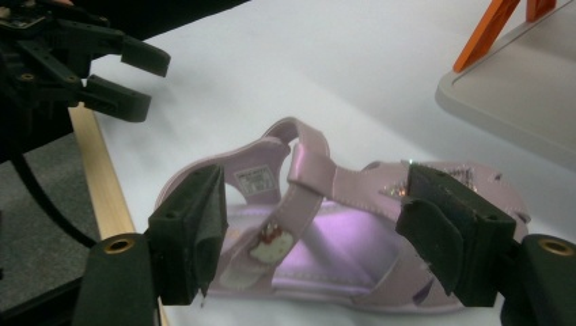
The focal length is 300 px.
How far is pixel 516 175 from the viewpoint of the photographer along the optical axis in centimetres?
18.0

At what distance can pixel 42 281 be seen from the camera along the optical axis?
92.7 centimetres

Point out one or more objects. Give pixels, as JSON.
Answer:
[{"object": "sandal", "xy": [340, 230]}]

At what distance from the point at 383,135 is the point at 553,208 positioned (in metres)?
0.11

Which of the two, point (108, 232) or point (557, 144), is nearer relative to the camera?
point (557, 144)

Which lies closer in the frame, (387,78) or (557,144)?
(557,144)

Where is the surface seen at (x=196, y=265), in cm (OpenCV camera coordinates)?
(-2.3, 2.5, 7.3)

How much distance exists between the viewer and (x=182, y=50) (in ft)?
1.19

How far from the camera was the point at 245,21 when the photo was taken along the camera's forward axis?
1.295 ft

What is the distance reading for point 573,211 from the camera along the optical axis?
16.0 cm

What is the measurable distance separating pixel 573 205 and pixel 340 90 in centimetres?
17.6

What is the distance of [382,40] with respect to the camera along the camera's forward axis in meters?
0.31

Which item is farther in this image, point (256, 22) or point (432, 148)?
point (256, 22)

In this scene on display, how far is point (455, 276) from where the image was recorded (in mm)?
73

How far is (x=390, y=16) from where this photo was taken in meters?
0.34

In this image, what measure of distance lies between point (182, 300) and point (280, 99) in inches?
8.66

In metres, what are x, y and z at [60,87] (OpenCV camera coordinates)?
(-0.147, -0.049, 0.190)

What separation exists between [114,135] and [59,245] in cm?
101.6
